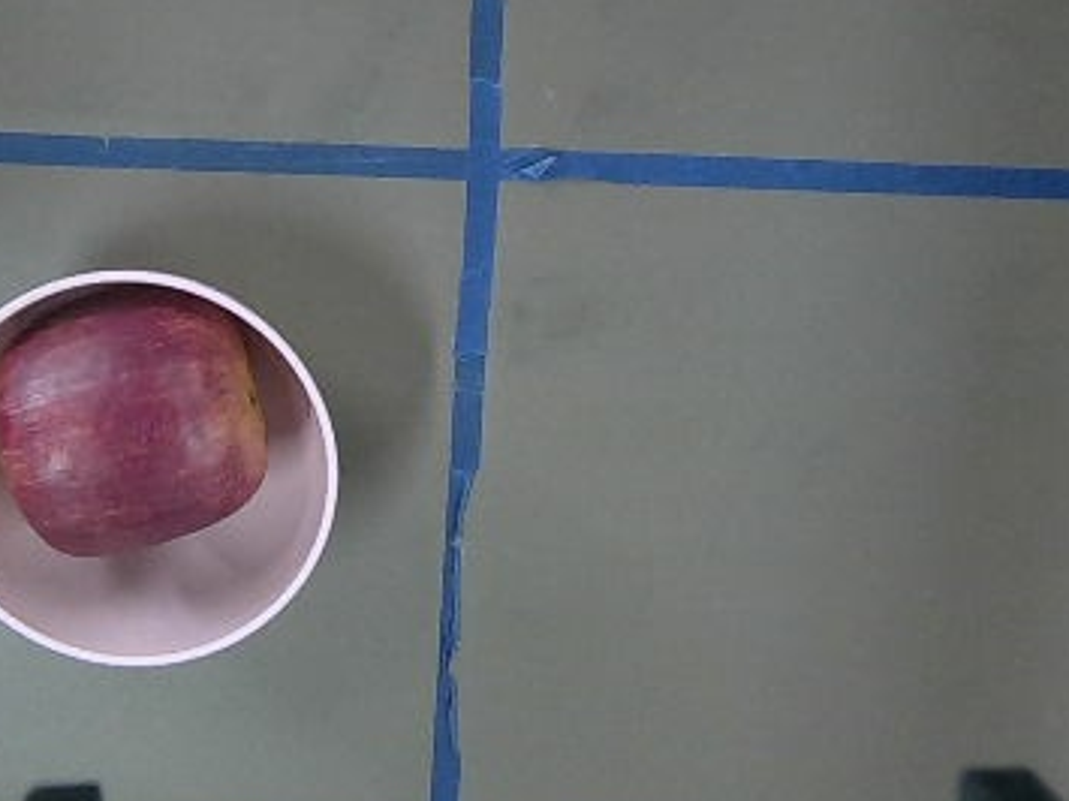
> For a 6 inches opening, is the dark red apple narrow enough?
yep
> distance the dark red apple seen at (127, 398) and the small pink bowl seen at (182, 600)
Report lengths in inches. Number only.
3.2
